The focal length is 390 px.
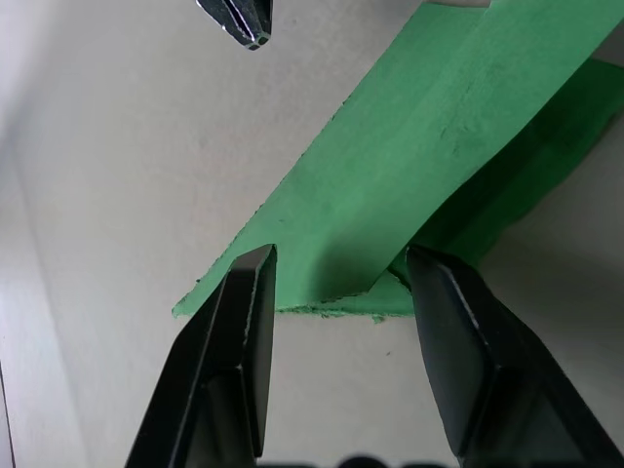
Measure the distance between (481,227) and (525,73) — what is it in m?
0.04

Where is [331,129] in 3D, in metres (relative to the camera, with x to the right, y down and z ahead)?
(0.007, -0.038, 0.140)

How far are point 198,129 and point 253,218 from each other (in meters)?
0.07

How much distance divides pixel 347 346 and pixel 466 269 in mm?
49

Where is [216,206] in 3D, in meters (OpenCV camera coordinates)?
(-0.043, -0.012, 0.170)

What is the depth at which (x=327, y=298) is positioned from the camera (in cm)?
10.5

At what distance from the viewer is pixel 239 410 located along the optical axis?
62mm

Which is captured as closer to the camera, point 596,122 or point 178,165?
point 596,122

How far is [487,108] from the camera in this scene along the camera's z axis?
0.275 ft

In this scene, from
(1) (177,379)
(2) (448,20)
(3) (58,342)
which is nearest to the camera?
(1) (177,379)

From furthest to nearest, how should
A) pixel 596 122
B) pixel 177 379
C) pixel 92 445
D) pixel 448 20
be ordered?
pixel 92 445 → pixel 448 20 → pixel 596 122 → pixel 177 379

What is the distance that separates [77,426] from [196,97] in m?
0.19

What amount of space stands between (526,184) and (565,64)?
0.097 ft

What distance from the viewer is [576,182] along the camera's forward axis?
92 mm

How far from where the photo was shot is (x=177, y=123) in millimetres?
204

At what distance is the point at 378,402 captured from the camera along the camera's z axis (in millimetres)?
104

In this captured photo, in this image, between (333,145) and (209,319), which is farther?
(333,145)

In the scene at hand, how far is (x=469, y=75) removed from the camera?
8.8cm

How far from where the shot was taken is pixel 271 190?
15.3cm

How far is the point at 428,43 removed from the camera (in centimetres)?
11.9

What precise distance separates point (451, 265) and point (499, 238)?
1.15 inches

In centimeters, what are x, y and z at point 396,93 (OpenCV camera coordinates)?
(2.7, -4.4, 12.1)
